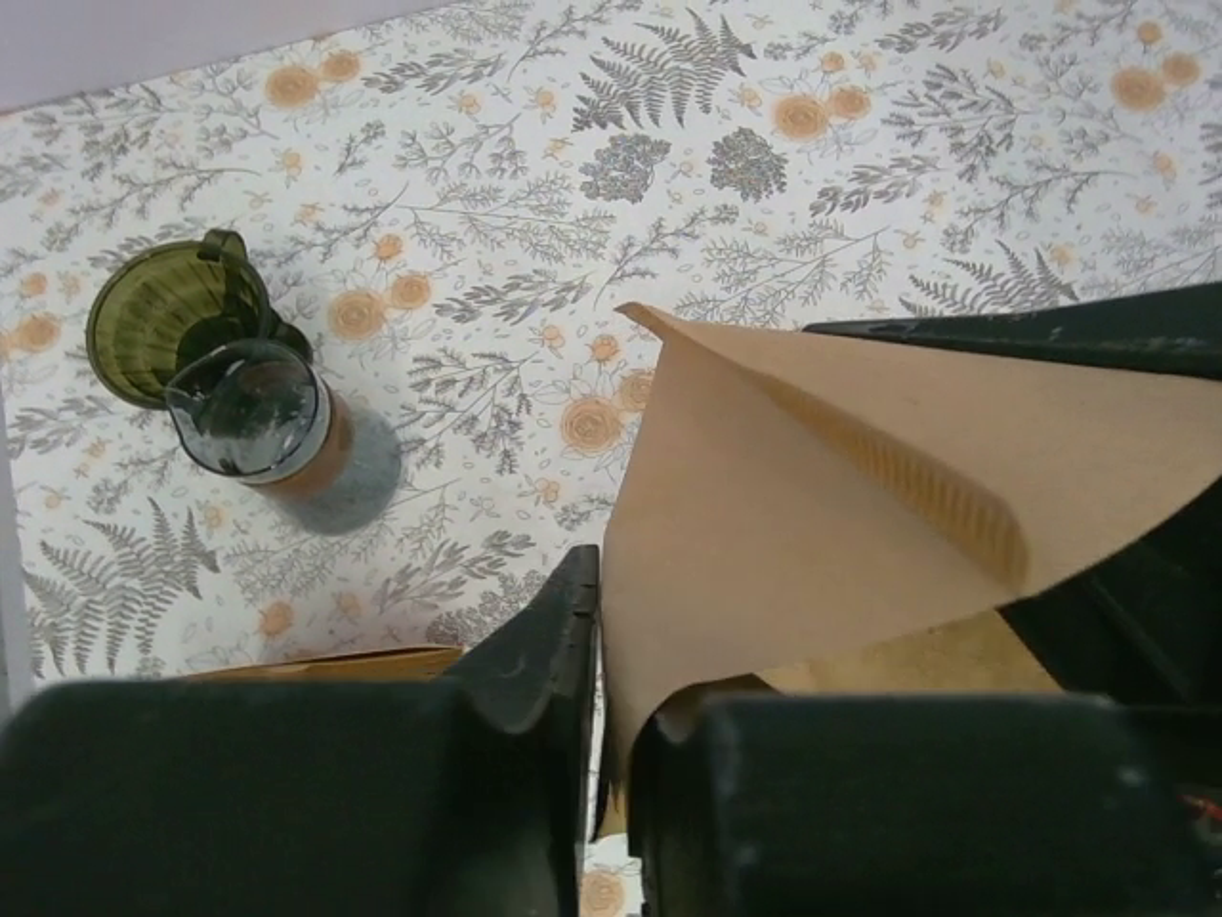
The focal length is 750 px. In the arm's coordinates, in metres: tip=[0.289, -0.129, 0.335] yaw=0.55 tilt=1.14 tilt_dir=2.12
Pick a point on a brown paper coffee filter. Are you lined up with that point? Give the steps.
Brown paper coffee filter: pixel (833, 497)
Where the gripper would land if lowered vertically: (604, 639)
Offset right in the image ≈ 0.035 m
Offset up in the image ≈ 0.003 m
Image right, in the arm's axes = (cos(yaw), sin(yaw)) = (cos(0.55), sin(0.55)) = (0.853, 0.523)
Image up, in the arm's axes = (-sin(yaw), cos(yaw)) = (-0.523, 0.853)
Move = offset right · image right + offset up · image up = 0.035 · (0.853, 0.523) + 0.003 · (-0.523, 0.853) = (0.028, 0.021) m
Target = tip + move = (0.289, -0.129) + (0.028, 0.021) = (0.317, -0.108) m
Distance to move = √(0.028² + 0.021²) = 0.035 m
Lined up (within 0.02 m)? 0.035 ≥ 0.02, so no
